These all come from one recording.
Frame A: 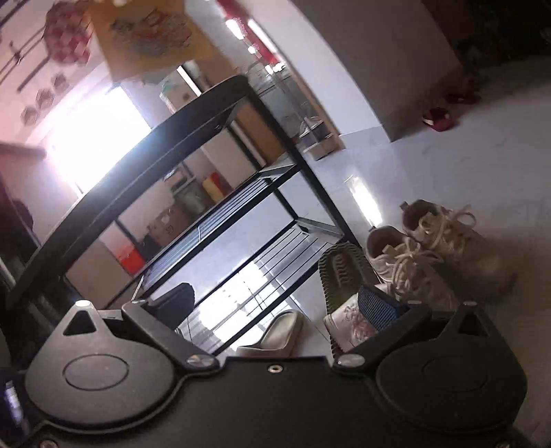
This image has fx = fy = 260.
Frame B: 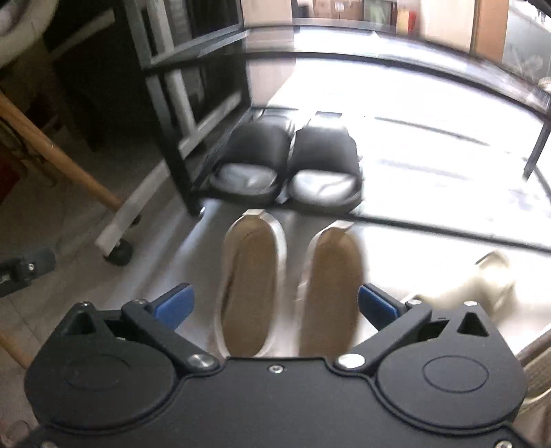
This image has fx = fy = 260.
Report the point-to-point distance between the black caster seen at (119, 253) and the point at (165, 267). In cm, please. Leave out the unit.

8.4

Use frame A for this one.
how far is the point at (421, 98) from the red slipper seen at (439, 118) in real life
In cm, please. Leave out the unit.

31.4

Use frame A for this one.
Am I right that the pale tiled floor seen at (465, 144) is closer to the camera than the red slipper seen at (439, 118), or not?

yes

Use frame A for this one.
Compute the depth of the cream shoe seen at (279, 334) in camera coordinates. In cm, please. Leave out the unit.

52.2

